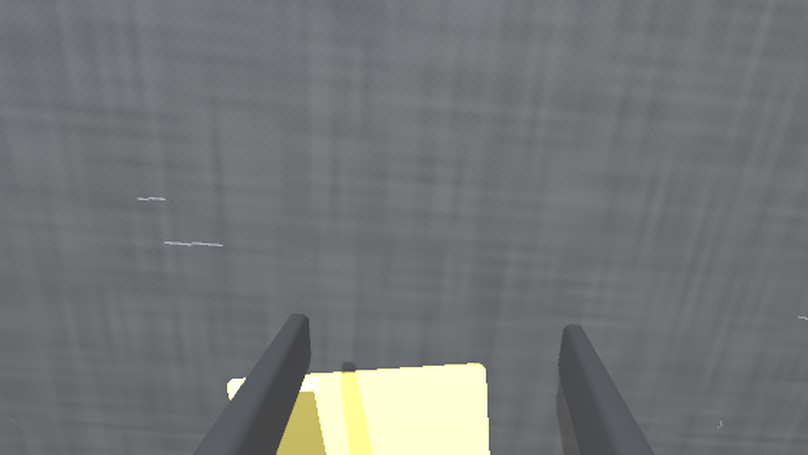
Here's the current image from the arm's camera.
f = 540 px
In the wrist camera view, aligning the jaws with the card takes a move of 2.0 cm left and 5.8 cm down.
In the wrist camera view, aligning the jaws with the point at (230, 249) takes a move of 6.2 cm left and 1.2 cm up.
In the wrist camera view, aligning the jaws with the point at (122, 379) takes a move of 10.4 cm left and 3.4 cm down.
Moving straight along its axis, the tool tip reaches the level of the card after 3.2 cm.
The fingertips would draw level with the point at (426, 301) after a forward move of 3.3 cm.
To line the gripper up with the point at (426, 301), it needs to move 0.4 cm left.
